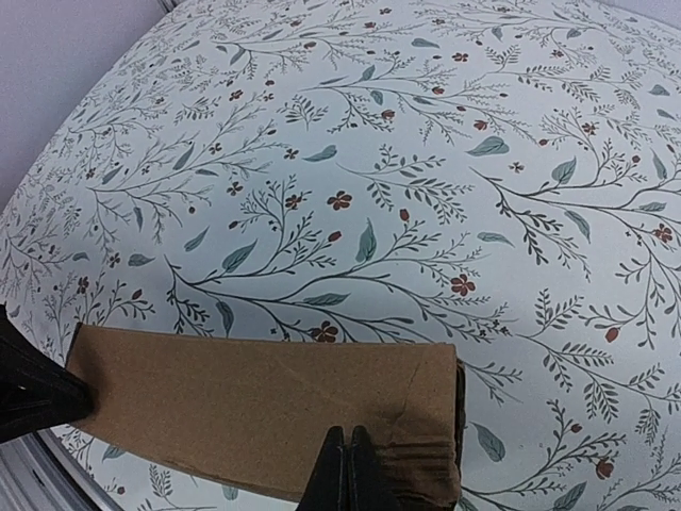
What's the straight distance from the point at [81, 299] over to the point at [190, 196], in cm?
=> 14.7 cm
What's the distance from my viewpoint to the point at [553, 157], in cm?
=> About 23.7 cm.
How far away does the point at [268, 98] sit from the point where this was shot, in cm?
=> Close to 33.7 cm.
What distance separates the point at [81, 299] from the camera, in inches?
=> Close to 10.9 in.
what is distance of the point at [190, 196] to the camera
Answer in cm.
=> Somewhere near 29.8 cm.
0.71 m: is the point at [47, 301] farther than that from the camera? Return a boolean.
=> False
